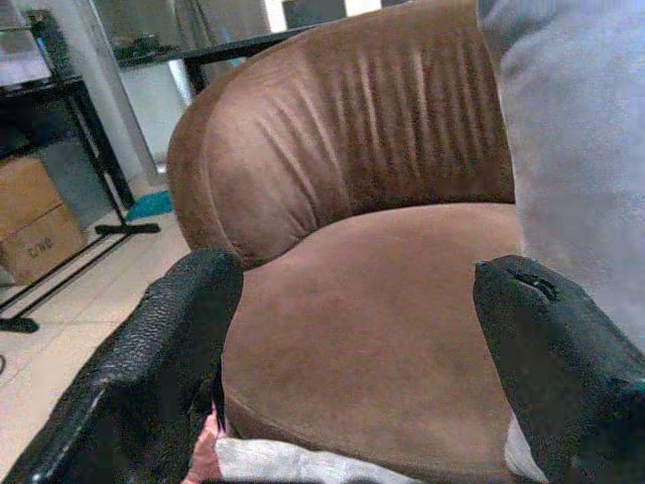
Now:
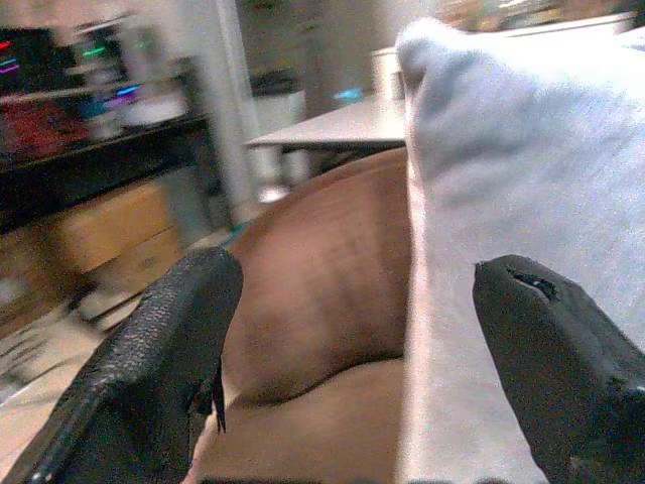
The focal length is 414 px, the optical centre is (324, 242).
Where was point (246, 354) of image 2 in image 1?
[224, 213]
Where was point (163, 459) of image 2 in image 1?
on the gripper
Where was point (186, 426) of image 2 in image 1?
on the gripper
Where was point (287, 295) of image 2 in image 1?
[252, 154]
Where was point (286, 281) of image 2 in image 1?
[248, 141]
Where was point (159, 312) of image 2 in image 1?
on the gripper
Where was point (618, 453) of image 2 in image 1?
on the gripper
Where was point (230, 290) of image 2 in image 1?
on the gripper
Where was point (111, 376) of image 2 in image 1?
on the gripper
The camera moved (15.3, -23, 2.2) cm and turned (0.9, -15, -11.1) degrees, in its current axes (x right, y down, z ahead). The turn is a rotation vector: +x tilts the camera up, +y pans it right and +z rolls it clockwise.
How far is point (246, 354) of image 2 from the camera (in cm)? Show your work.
In image 1: (224, 213)
Lens distortion: small
With the camera's turn undone = (224, 213) rotated by (-0.9, 15, 11.1) degrees = (340, 212)
Parallax in y = 212 − 354 = -142 px
Pixels from centre = 212 − 242 = -30 px
Depth = (focal length × move down − pixels from centre × move ahead) ÷ parallax = (414 × (-23) − (-30) × 2.2) ÷ (-142) = (-9522 − (-66)) ÷ (-142) = -9456 ÷ (-142) = 66.6 cm
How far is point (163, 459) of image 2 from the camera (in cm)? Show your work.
In image 1: it moves with the camera, so can't triangulate
Depth ≈ 6.7 cm
